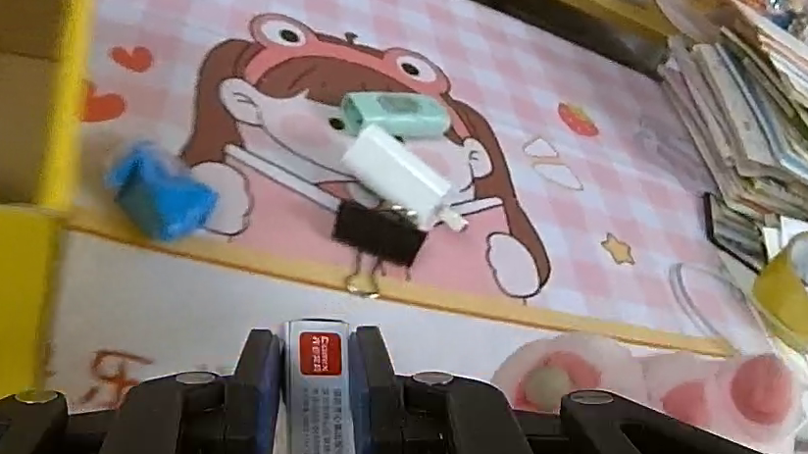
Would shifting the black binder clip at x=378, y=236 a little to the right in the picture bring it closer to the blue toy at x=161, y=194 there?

No.

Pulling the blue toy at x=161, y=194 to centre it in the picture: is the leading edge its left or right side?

Right.

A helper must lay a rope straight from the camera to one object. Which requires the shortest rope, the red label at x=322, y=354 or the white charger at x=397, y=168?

The red label.

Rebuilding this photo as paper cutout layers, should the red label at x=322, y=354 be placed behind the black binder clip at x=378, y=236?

No.

